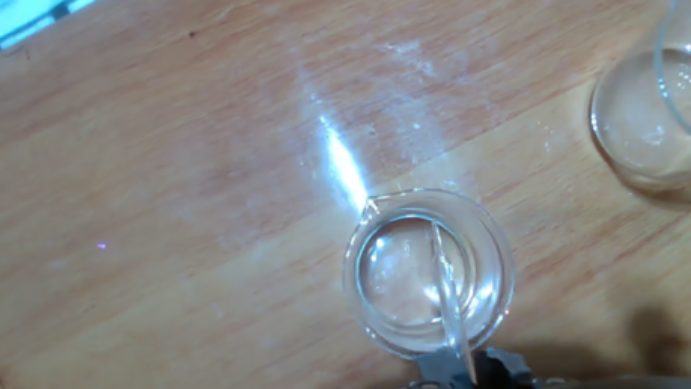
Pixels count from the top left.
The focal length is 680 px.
Operator: Calculate the distance from the point at (x=637, y=246) to the point at (x=426, y=127). (Unit: inches)
Robot: ~5 inches.
Operator: Is the separation between the point at (x=574, y=156) and the camera under 10 inches? True or false?
Robot: False.
Operator: tumbler visible? True or false?
Robot: True.
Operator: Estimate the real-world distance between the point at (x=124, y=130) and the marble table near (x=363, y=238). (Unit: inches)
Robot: This photo doesn't show any marble table.
